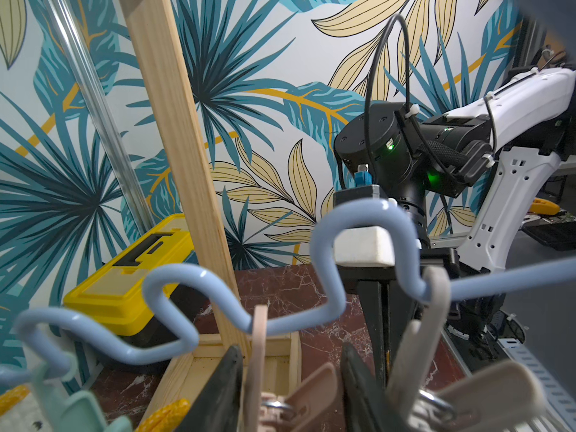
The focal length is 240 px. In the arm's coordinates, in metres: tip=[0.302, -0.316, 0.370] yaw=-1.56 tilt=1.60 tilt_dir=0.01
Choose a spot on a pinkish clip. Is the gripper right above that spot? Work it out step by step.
Pinkish clip: at (312, 388)
Where the gripper would land: (289, 351)
Error right in the picture ≈ 0.008 m
Error up in the picture ≈ -0.012 m
Picture right, in the arm's axes = (cos(yaw), sin(yaw)) = (cos(-1.56), sin(-1.56)) = (0.011, -1.000)
Picture up, in the arm's axes = (-sin(yaw), cos(yaw)) = (1.000, 0.011)
Move = error right · picture right + error up · picture up = 0.008 · (0.011, -1.000) + (-0.012) · (1.000, 0.011) = (-0.012, -0.008) m
New position = tip + move = (0.302, -0.316) + (-0.012, -0.008) = (0.290, -0.324) m
Distance to move = √((-0.012)² + (-0.008)²) = 0.014 m
Lined up (within 0.02 m)? 0.014 < 0.02, so yes
